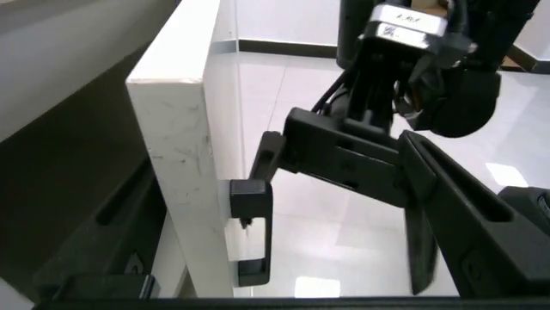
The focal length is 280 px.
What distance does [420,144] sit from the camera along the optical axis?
0.113 meters

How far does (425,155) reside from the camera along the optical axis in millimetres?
107

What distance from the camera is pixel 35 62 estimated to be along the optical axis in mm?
160

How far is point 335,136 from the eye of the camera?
0.614 ft

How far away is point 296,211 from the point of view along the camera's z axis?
0.802 metres

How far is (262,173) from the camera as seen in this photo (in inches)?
6.61

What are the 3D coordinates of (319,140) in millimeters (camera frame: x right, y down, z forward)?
(31, -13, 192)

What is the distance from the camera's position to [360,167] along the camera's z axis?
0.639ft

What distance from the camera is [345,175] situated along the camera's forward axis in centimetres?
20.2

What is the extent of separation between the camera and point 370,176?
0.196 meters
